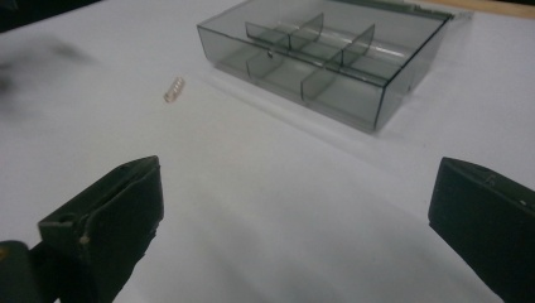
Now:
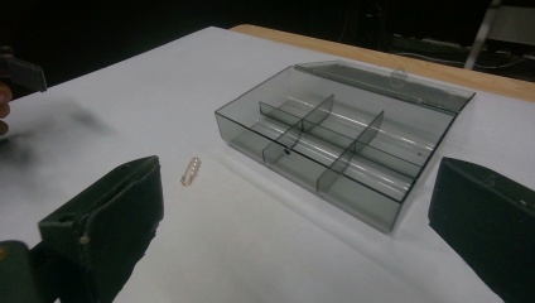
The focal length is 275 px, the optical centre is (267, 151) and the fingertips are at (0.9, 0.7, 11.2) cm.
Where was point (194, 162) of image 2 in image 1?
[178, 81]
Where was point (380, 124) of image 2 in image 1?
[371, 40]
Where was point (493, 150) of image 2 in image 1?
[487, 63]
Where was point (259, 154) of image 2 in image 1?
[243, 68]
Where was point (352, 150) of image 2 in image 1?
[340, 63]
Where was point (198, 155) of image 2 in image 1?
[182, 76]
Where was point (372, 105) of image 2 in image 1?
[363, 23]
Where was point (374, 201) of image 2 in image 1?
[360, 106]
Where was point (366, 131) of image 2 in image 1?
[355, 42]
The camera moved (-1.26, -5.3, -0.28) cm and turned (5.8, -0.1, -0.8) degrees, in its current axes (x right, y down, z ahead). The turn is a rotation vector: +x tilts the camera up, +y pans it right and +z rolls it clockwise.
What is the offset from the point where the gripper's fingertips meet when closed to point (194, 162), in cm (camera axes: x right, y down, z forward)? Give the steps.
In image 1: (178, 81)
Lens distortion: small
Corrected for the turn = (178, 81) rotated by (-5.8, 0.1, 0.8) degrees = (181, 109)
Disparity in y = 109 − 162 = -53 px
Pixels from centre = 109 − 151 = -42 px
Depth = (focal length × move down − pixels from centre × move ahead) / disparity = (275 × (-5.3) − (-42) × (-0.28)) / (-53) = (-1457.5 − 11.76) / (-53) = -1469.26 / (-53) = 27.7 cm
Right of the camera = (x − centre x) × depth / focal length = (194 − 267) × 27.7 / 275 = -7.4 cm
Down from the camera = (y − centre y) × depth / focal length = (162 − 151) × 27.7 / 275 = 1.1 cm
From the fingertips = (right, down, depth) − fingertips = (-7.4, 1.1, 27.7) − (0.9, 0.7, 11.2) = (-8.3, 0.4, 16.5) cm
Between the fingers? no
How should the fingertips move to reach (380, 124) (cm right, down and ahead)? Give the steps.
In image 1: (371, 40)
Lens distortion: small
Corrected for the turn = (371, 40) rotated by (-5.8, 0.1, 0.8) degrees = (369, 73)
Disparity in y = 73 − 124 = -51 px
Pixels from centre = 73 − 151 = -78 px
Depth = (focal length × move down − pixels from centre × move ahead) / disparity = (275 × (-5.3) − (-78) × (-0.28)) / (-51) = (-1457.5 − 21.84) / (-51) = -1479.34 / (-51) = 29.0 cm
Right of the camera = (x − centre x) × depth / focal length = (380 − 267) × 29.0 / 275 = 11.9 cm
Down from the camera = (y − centre y) × depth / focal length = (124 − 151) × 29.0 / 275 = -2.8 cm
From the fingertips = (right, down, depth) − fingertips = (11.9, -2.8, 29.0) − (0.9, 0.7, 11.2) = (11.0, -3.5, 17.8) cm
Between the fingers? no
